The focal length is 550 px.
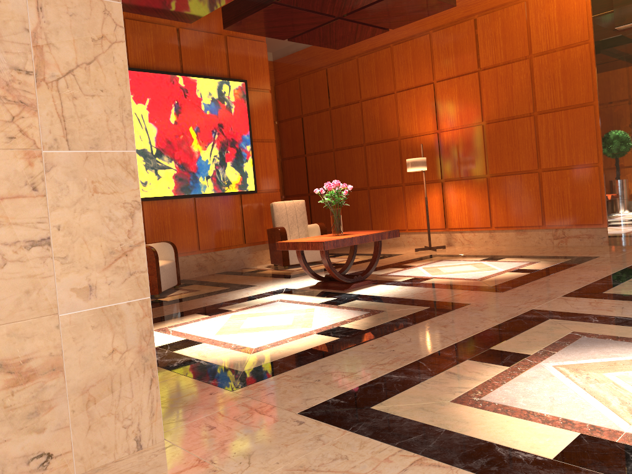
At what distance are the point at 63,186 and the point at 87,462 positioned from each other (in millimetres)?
1030

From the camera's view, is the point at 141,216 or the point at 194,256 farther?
the point at 194,256

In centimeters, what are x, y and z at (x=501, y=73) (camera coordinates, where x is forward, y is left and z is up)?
(799, -271, 207)

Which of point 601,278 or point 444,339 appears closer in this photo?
point 444,339

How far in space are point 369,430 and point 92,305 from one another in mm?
1180

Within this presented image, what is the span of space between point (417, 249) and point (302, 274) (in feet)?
7.62

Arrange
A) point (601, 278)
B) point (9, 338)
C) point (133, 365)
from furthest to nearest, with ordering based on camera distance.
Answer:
point (601, 278) → point (133, 365) → point (9, 338)

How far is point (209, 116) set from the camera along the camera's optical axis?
791cm

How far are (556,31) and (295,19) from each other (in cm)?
352

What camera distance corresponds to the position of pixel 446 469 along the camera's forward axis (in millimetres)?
1818

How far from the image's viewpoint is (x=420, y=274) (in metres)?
6.15

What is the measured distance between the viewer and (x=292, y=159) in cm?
1149

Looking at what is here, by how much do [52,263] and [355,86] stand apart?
8.62 metres

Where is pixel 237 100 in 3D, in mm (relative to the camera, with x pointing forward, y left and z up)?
(8260, 1188, 1734)

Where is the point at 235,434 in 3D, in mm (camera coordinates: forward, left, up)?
(2244, 331, -901)

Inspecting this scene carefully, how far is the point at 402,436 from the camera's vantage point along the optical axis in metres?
2.10

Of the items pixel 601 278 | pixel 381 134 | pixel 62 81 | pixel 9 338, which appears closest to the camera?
pixel 9 338

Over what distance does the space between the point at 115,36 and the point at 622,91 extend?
263 inches

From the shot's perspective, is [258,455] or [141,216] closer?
[258,455]

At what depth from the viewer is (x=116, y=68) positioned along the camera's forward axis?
2.18m

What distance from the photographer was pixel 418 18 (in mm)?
7473

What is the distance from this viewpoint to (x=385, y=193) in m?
9.74

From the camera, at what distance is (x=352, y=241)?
17.9 feet
